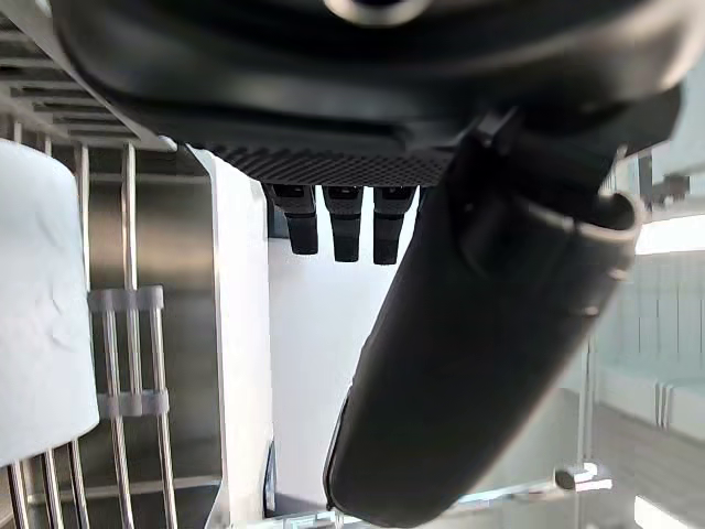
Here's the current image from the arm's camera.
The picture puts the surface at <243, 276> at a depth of 73.2 cm.
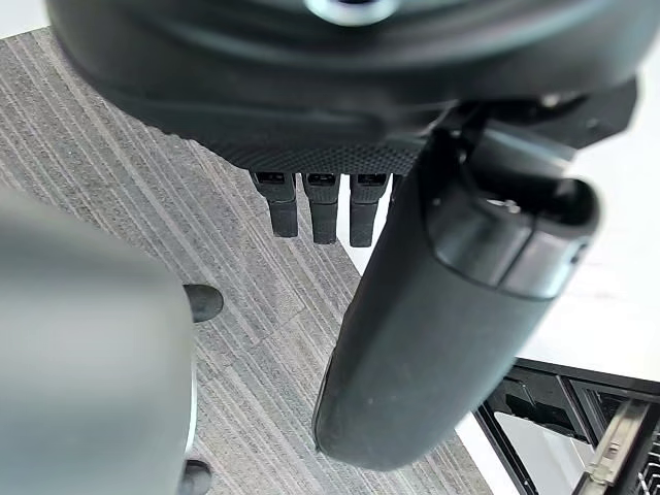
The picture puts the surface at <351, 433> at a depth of 7.7 cm.
